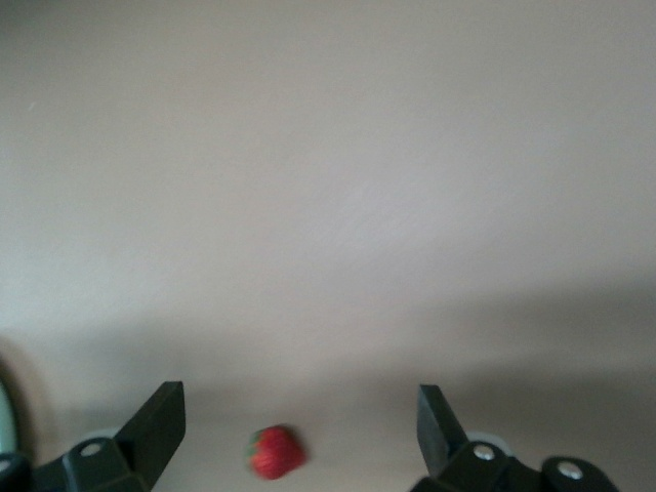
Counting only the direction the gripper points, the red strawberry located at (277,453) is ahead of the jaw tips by 10 cm.
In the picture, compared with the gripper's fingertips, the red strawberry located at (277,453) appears lower.
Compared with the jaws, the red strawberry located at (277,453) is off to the left.
